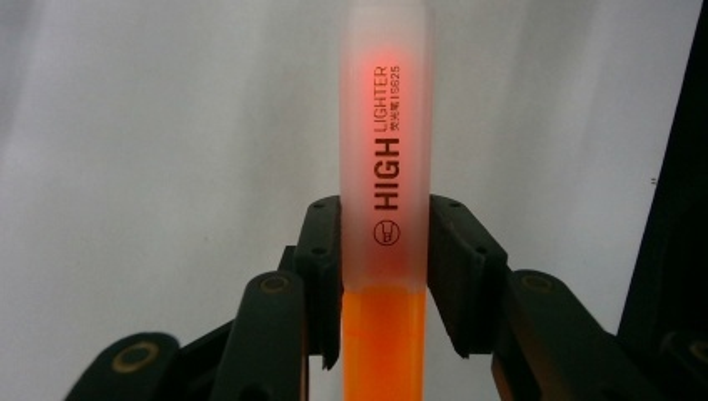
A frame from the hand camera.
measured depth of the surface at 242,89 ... 6in
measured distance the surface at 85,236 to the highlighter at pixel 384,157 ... 5in
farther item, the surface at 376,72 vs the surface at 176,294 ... The surface at 176,294
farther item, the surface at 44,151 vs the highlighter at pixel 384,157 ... The surface at 44,151
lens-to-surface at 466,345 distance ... 3in
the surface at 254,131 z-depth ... 6in
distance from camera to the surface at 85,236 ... 6in
